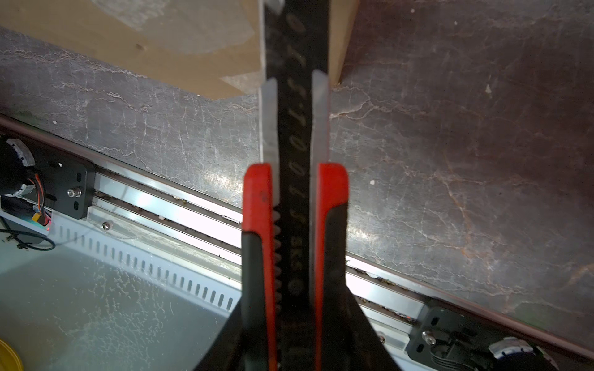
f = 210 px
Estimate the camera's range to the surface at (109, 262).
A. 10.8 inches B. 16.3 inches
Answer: A
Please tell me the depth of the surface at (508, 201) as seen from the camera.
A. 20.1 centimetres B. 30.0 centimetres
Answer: A
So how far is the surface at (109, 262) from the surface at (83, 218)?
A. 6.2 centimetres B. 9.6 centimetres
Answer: A
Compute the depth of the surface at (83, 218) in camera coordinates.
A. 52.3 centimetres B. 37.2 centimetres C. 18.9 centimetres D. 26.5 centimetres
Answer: D
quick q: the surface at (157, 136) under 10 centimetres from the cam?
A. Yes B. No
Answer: B
